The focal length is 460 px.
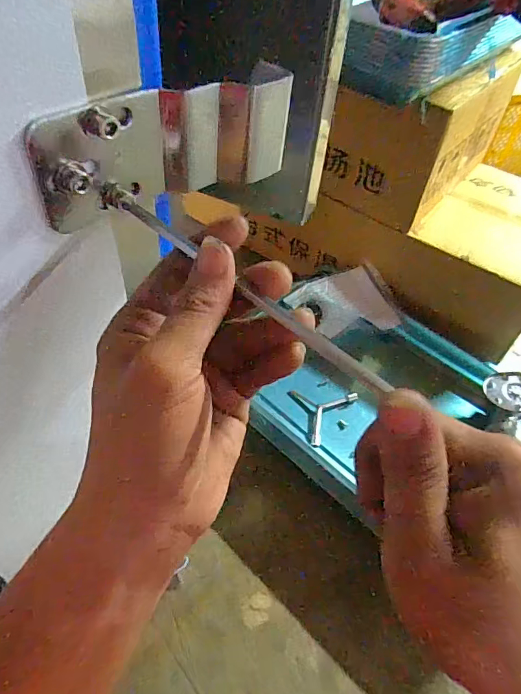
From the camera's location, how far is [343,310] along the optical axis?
35.17 inches

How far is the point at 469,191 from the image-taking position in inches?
38.65

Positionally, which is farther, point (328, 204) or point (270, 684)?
point (328, 204)

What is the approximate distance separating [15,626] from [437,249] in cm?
84.7

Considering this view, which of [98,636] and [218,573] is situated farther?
[218,573]

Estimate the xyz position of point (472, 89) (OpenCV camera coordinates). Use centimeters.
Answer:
(33.7, -40.9, 69.2)

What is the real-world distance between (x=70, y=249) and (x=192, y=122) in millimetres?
90

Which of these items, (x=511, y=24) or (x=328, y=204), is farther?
(x=328, y=204)

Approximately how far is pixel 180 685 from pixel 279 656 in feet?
0.419

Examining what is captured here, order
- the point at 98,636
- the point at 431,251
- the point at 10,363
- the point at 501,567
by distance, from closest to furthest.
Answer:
1. the point at 501,567
2. the point at 98,636
3. the point at 10,363
4. the point at 431,251

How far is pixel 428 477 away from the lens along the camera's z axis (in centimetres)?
15.8

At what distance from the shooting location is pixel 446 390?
86.6 centimetres

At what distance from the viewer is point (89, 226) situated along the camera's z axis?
0.762 feet

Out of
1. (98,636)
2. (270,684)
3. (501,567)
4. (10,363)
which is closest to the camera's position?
(501,567)

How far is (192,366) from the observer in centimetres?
18.2

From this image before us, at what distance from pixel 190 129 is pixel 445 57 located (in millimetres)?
515

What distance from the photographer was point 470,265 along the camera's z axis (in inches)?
32.22

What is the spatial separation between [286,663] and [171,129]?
0.650 meters

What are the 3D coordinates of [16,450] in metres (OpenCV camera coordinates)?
(-0.149, 0.063, 0.286)

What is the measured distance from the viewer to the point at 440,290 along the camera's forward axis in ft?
2.941

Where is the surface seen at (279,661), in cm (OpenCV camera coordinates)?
(2.5, 40.5, 61.3)

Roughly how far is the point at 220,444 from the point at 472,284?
777 millimetres

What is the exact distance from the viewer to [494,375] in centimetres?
81.6
